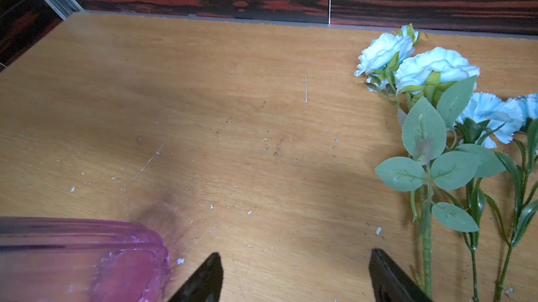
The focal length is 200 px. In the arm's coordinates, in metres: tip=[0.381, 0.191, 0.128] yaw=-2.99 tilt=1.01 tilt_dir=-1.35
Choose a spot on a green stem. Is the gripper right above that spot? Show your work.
Green stem: at (503, 273)
Spot straight below the gripper: (304, 270)
Offset right in the image ~ 0.175 m
Offset up in the image ~ -0.002 m
Image right, in the arm's axes = (cos(yaw), sin(yaw)) = (cos(-2.99), sin(-2.99)) = (-0.989, -0.151)
Image up, in the arm's axes = (-sin(yaw), cos(yaw)) = (0.151, -0.989)
Move = offset right * image right + offset up * image up = 0.175 * (-0.989, -0.151) + (-0.002) * (0.151, -0.989) = (-0.173, -0.024) m
Target = tip + move = (0.381, 0.191) + (-0.173, -0.024) = (0.208, 0.167) m
Distance to move = sqrt((-0.173)**2 + (-0.024)**2) = 0.175 m
Lined up (within 0.02 m)? 0.175 >= 0.02, so no
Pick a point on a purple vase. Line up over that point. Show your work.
Purple vase: at (52, 250)
Spot straight below the gripper: (304, 270)
Offset right in the image ~ -0.166 m
Offset up in the image ~ 0.007 m
Image right, in the arm's axes = (cos(yaw), sin(yaw)) = (cos(-2.99), sin(-2.99)) = (-0.989, -0.151)
Image up, in the arm's axes = (-sin(yaw), cos(yaw)) = (0.151, -0.989)
Move = offset right * image right + offset up * image up = -0.166 * (-0.989, -0.151) + 0.007 * (0.151, -0.989) = (0.165, 0.018) m
Target = tip + move = (0.381, 0.191) + (0.165, 0.018) = (0.546, 0.209) m
Distance to move = sqrt(0.165**2 + 0.018**2) = 0.166 m
Lined up to begin with (within 0.02 m)? 0.166 >= 0.02, so no
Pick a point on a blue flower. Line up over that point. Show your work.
Blue flower: at (487, 108)
Spot straight below the gripper: (304, 270)
Offset right in the image ~ 0.199 m
Offset up in the image ~ 0.139 m
Image right, in the arm's axes = (cos(yaw), sin(yaw)) = (cos(-2.99), sin(-2.99)) = (-0.989, -0.151)
Image up, in the arm's axes = (-sin(yaw), cos(yaw)) = (0.151, -0.989)
Move = offset right * image right + offset up * image up = 0.199 * (-0.989, -0.151) + 0.139 * (0.151, -0.989) = (-0.176, -0.168) m
Target = tip + move = (0.381, 0.191) + (-0.176, -0.168) = (0.205, 0.023) m
Distance to move = sqrt((-0.176)**2 + (-0.168)**2) = 0.243 m
Lined up to begin with (within 0.02 m)? 0.243 >= 0.02, so no
